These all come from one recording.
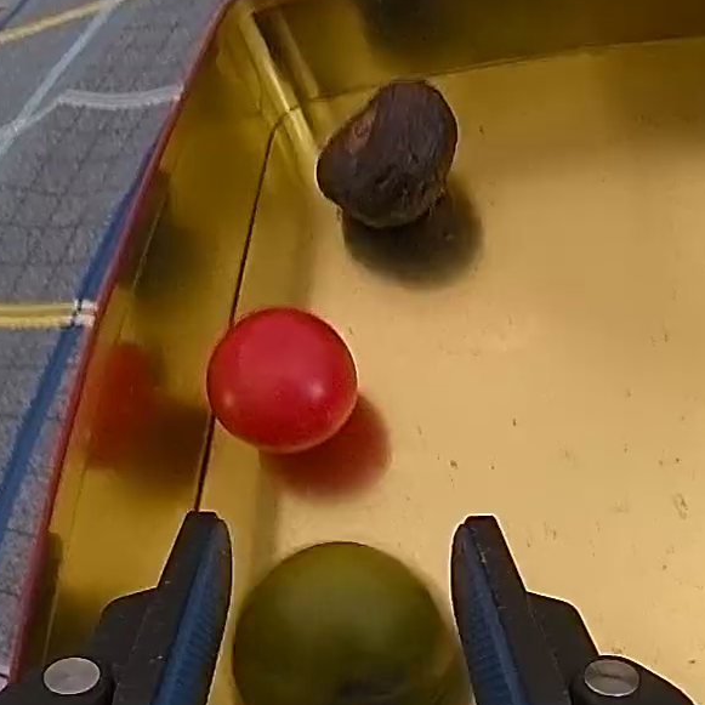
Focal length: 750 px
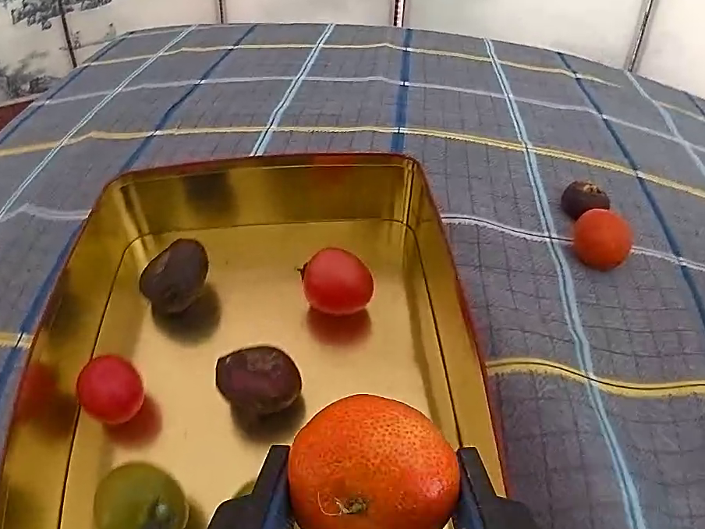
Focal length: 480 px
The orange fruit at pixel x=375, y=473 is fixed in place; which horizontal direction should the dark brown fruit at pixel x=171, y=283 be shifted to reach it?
right
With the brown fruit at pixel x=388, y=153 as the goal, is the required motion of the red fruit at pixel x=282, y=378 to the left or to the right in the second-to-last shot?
right
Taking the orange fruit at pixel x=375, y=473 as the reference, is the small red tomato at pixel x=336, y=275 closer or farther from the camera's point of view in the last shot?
farther
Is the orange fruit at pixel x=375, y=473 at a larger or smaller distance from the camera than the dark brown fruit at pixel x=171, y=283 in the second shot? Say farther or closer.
closer
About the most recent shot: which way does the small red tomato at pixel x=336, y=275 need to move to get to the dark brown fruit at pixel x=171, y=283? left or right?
left
